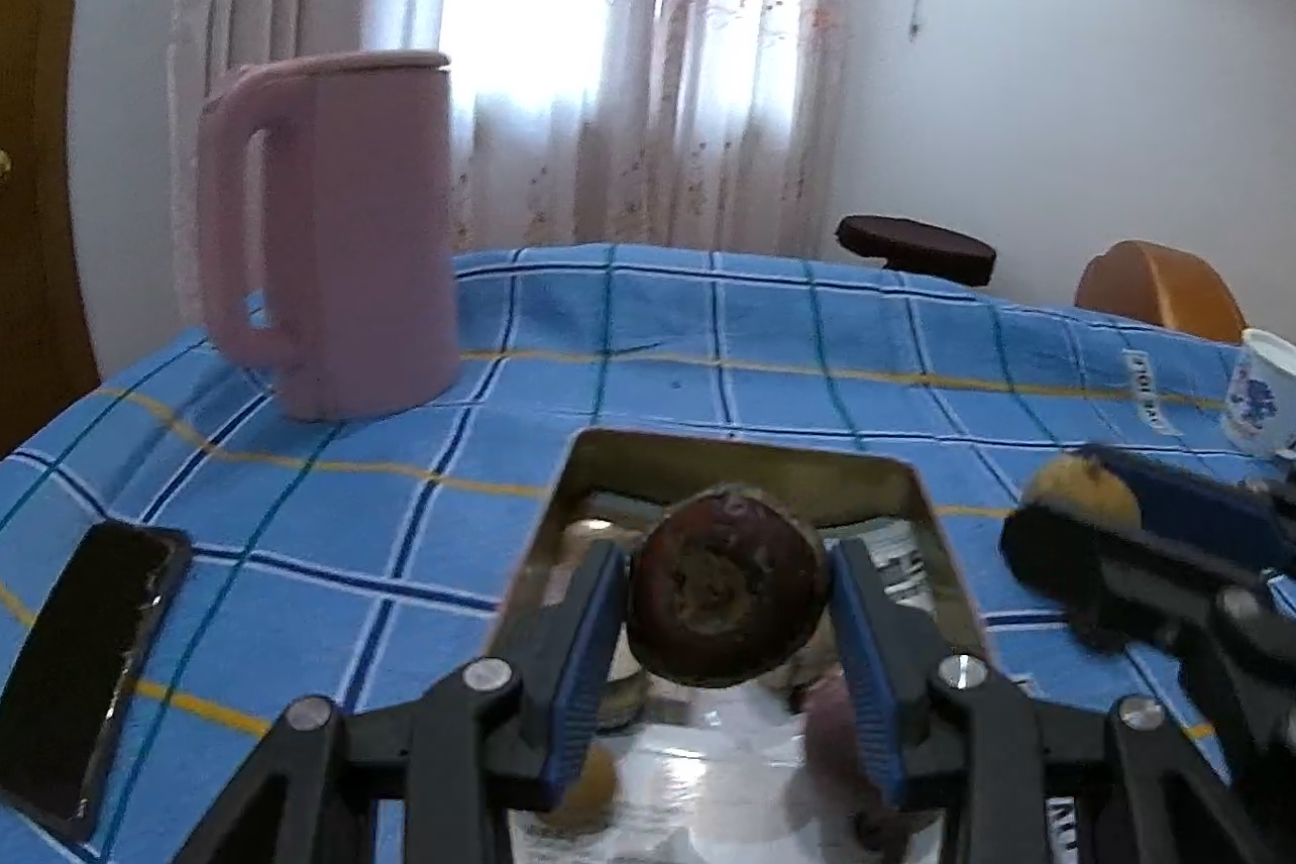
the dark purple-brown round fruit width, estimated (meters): 0.037
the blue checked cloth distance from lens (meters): 0.432
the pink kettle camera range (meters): 0.275
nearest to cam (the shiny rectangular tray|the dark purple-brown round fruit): dark purple-brown round fruit
